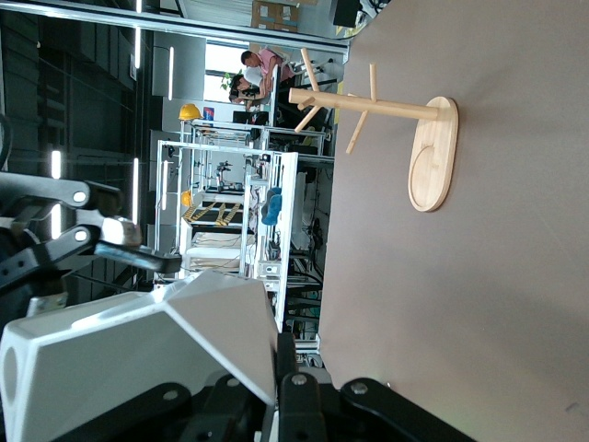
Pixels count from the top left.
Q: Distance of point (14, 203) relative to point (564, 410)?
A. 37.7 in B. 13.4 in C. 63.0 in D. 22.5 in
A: D
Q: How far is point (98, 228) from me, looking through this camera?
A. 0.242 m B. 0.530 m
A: A
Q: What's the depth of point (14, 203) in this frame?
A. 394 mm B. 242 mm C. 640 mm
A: B
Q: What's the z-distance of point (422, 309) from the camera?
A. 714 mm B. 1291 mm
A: A
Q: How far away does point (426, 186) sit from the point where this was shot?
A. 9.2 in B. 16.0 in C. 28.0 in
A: C
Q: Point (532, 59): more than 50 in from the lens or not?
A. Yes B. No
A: B
